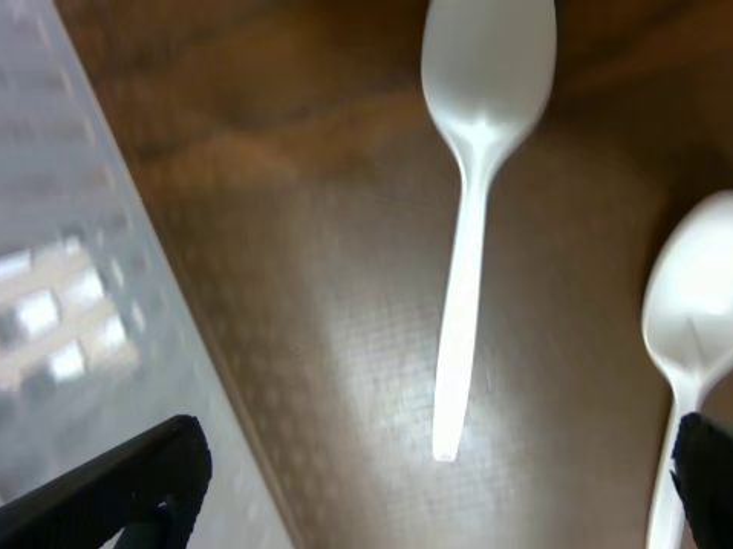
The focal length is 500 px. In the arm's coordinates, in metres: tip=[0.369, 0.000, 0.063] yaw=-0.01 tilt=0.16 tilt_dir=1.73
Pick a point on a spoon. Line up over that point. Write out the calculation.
Spoon: pixel (488, 40)
Going straight down, the gripper lands at: (438, 318)
Offset right in the image ≈ 0.013 m
Offset up in the image ≈ 0.085 m
Image right, in the arm's axes = (cos(yaw), sin(yaw)) = (cos(-0.01), sin(-0.01)) = (1.000, -0.010)
Image up, in the arm's axes = (-sin(yaw), cos(yaw)) = (0.010, 1.000)
Move = offset right · image right + offset up · image up = 0.013 · (1.000, -0.010) + 0.085 · (0.010, 1.000) = (0.014, 0.085) m
New position = tip + move = (0.369, 0.000) + (0.014, 0.085) = (0.383, 0.085) m
Length of the move = √(0.014² + 0.085²) = 0.086 m
Lined up already (within 0.02 m)? 0.086 ≥ 0.02, so no
